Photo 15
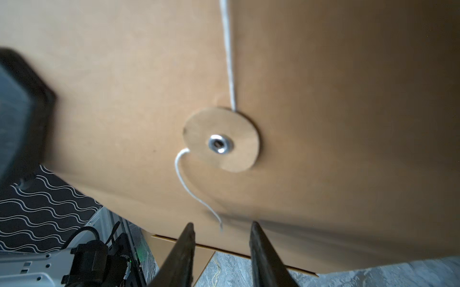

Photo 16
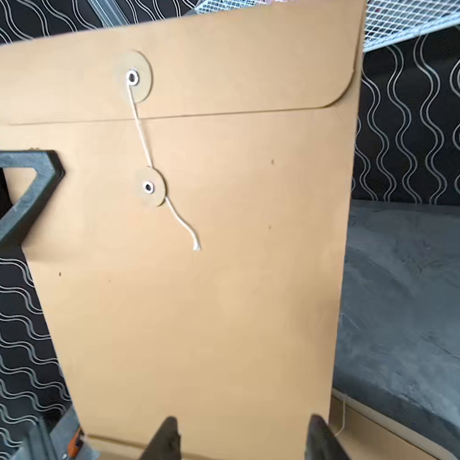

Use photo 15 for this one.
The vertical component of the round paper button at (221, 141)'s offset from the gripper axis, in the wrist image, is 62 mm up.
